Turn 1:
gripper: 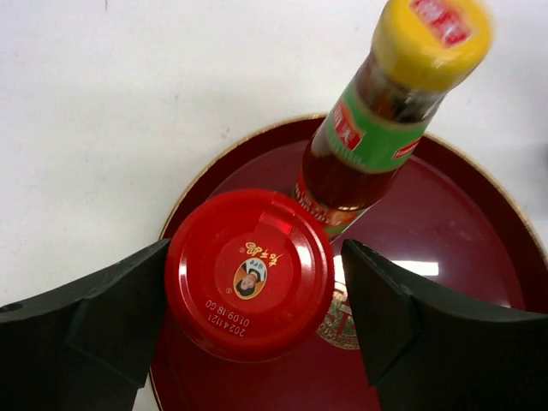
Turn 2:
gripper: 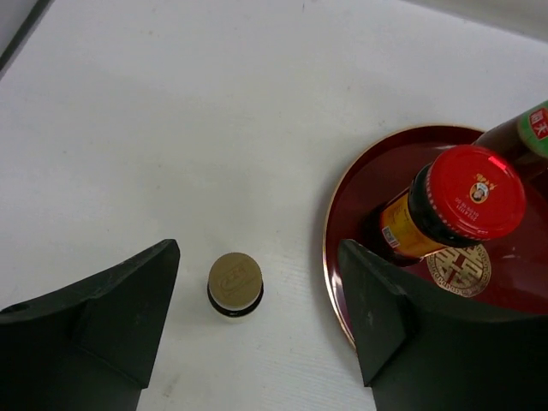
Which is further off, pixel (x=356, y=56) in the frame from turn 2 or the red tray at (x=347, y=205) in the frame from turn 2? pixel (x=356, y=56) in the frame from turn 2
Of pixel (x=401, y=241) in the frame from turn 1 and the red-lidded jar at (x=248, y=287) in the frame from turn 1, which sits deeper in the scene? pixel (x=401, y=241) in the frame from turn 1
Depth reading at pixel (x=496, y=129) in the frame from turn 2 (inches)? 10.6 inches
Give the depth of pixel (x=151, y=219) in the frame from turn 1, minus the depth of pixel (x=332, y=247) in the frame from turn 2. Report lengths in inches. -2.3 inches
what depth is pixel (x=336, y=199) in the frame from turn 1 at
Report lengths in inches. 7.0 inches
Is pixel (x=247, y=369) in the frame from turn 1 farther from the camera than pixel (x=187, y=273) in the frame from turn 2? no
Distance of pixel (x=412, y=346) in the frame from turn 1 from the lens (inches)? 3.0 inches
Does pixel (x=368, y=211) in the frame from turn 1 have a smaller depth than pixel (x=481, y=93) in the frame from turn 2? yes
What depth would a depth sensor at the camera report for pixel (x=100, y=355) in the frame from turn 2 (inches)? 3.3 inches
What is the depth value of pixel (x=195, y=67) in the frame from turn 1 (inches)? 12.5 inches
